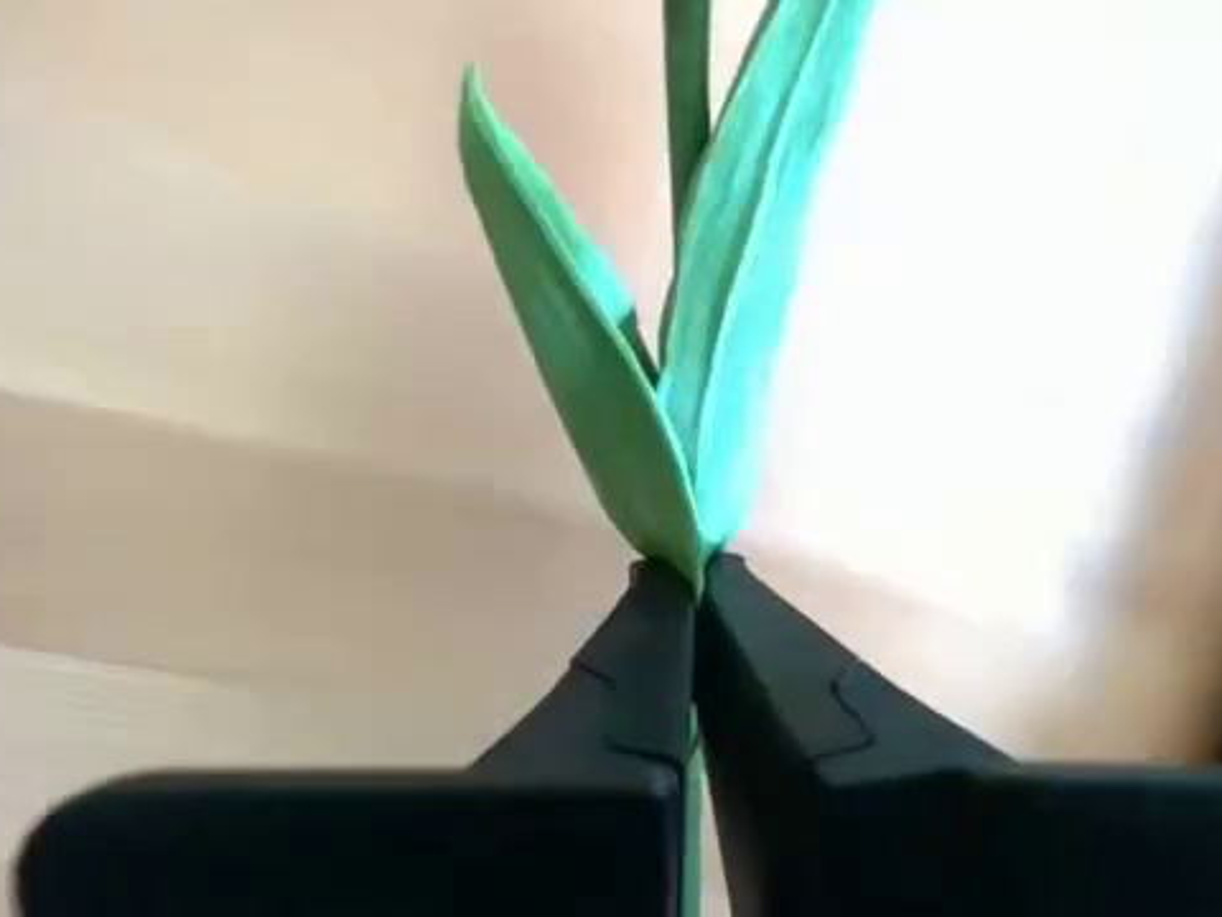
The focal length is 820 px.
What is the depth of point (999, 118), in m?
0.197
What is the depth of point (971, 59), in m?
0.194
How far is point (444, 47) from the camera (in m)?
0.181
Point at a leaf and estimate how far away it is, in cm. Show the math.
Location: (561, 281)
Edges: (533, 349), (629, 309)
Apparent span = sqrt((629 - 533)**2 + (349 - 309)**2) = 104 px
Actual span ~ 1.4 cm
Depth = focal length * actual span / apparent span = 820 * 1.4 / 104 = 11.0 cm
